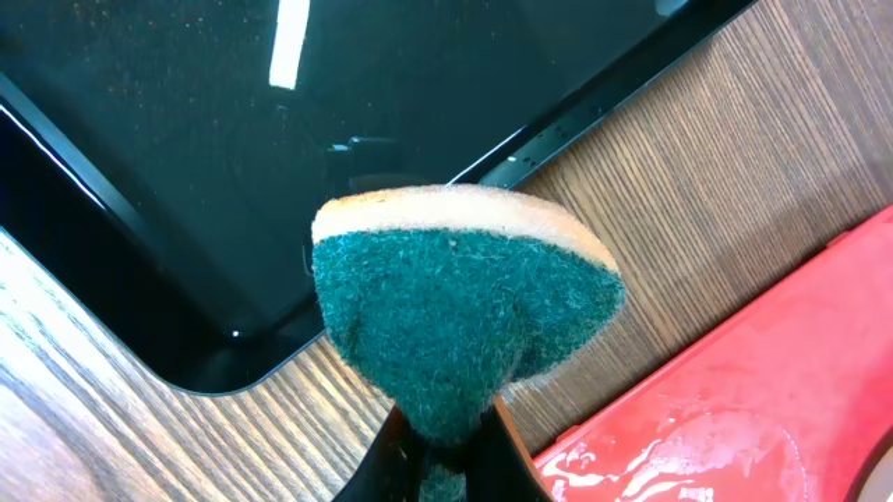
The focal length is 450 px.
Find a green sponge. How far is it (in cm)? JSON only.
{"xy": [461, 307], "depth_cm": 7.0}
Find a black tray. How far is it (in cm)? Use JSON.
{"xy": [126, 126], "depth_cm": 16.8}
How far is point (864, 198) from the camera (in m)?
0.231
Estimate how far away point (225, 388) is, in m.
0.150
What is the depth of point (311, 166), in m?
0.181
